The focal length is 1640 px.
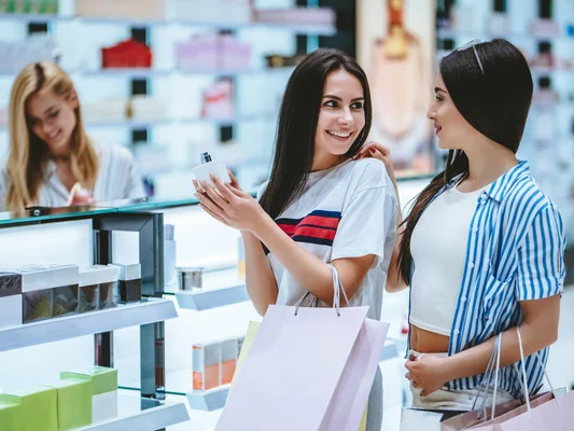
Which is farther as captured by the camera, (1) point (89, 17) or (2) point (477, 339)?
(1) point (89, 17)

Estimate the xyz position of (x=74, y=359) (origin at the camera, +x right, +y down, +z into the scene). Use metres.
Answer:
(-0.56, 0.38, 4.36)

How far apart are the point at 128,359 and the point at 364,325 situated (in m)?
1.47

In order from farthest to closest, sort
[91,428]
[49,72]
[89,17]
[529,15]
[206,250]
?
[529,15] → [89,17] → [49,72] → [206,250] → [91,428]

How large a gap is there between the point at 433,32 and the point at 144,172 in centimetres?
267

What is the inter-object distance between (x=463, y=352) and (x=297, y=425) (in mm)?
377

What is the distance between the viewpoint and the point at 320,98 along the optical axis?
143 inches

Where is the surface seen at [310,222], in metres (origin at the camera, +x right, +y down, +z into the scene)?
(0.05, 0.02, 3.55)

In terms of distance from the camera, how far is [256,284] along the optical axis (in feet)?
12.0

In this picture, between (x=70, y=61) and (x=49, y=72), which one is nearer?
(x=49, y=72)

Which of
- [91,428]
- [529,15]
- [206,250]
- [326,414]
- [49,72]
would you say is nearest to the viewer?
[326,414]

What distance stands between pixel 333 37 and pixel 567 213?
2714mm

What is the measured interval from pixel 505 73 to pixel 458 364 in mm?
583

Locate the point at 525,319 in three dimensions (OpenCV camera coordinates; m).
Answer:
(0.47, 0.20, 3.24)

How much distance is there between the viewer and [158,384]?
4338 millimetres

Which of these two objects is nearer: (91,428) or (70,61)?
(91,428)

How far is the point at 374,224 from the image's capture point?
11.3ft

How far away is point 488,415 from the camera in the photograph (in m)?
3.21

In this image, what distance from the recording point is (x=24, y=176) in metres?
8.88

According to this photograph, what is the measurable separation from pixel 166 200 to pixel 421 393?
1.25 m

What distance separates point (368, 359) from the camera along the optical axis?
320 cm

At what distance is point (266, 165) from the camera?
14139 mm

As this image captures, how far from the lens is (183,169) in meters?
13.3
